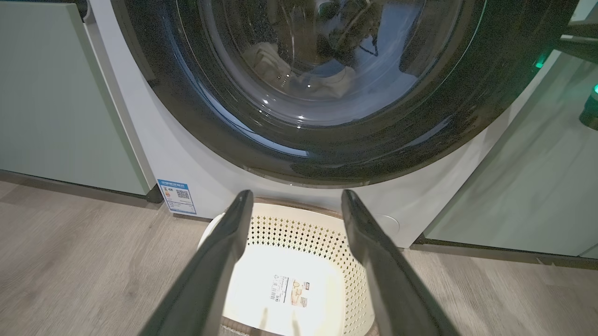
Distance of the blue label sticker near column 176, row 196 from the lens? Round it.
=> From the lens, the blue label sticker near column 176, row 196 is about 0.51 meters away.
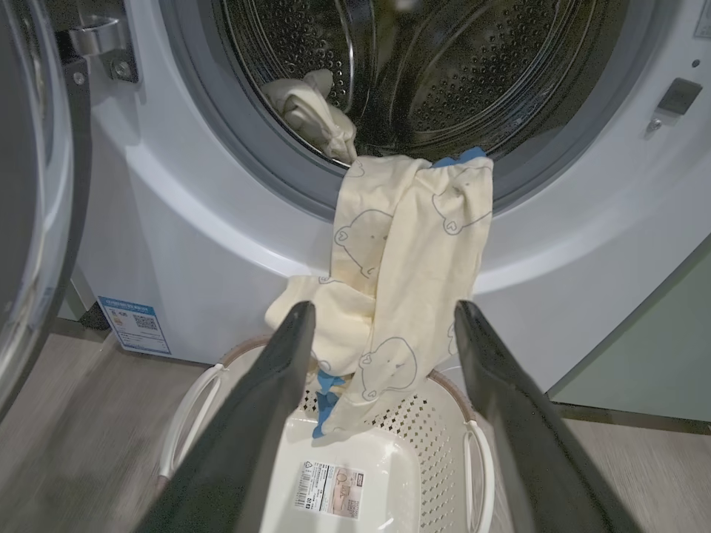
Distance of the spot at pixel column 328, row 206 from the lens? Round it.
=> From the lens, the spot at pixel column 328, row 206 is about 0.34 meters away.
